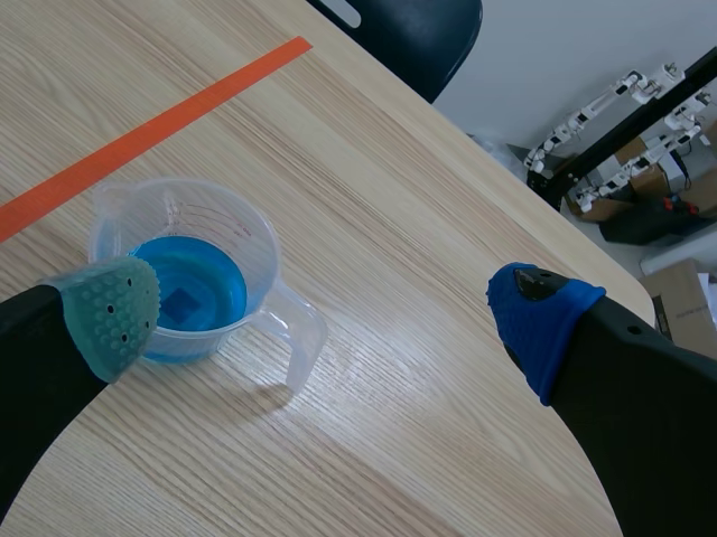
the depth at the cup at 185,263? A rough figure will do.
0.28 m
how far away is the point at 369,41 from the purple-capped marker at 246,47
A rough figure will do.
not in view
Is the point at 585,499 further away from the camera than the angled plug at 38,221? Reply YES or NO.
not in this picture
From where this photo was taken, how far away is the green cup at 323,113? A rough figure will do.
no green cup visible
